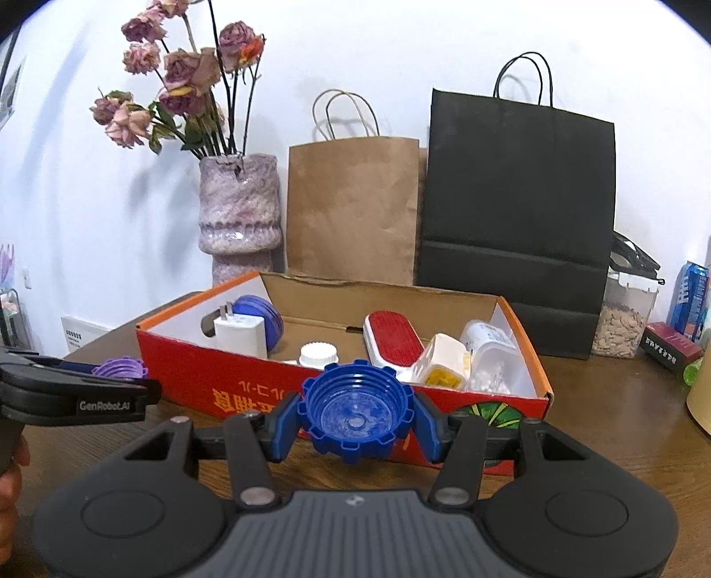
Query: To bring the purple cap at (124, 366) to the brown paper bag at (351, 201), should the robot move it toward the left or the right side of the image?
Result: right
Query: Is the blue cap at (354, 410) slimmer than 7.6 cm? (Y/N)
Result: Y
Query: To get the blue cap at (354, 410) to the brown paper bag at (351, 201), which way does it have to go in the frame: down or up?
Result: up
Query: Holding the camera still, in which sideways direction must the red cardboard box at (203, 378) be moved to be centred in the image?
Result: right
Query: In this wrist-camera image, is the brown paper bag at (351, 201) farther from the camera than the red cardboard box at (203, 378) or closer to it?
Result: farther
